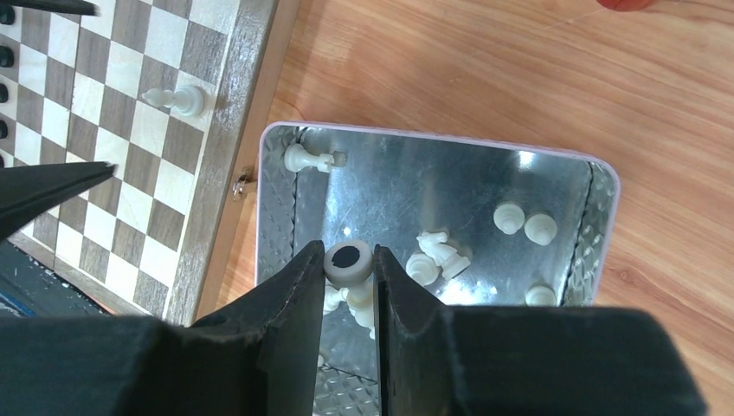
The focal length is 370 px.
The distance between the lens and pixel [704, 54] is 170 millimetres.
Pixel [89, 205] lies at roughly 287 millimetres from the camera.
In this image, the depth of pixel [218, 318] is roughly 75 millimetres.
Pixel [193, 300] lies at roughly 271 millimetres from the camera.
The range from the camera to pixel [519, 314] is 34 millimetres.
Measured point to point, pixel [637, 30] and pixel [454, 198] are 119 millimetres apart.
